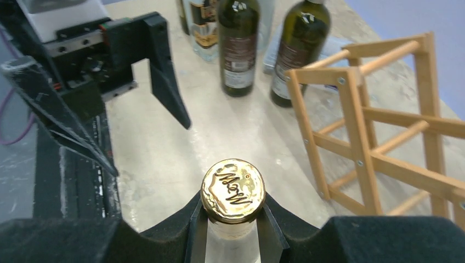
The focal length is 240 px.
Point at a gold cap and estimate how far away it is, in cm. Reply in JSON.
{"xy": [233, 193], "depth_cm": 10.0}
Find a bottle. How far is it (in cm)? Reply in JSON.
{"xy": [238, 13], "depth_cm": 35.6}
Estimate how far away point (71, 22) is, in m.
0.20
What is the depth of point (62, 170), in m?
0.43
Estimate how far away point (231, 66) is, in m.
0.44
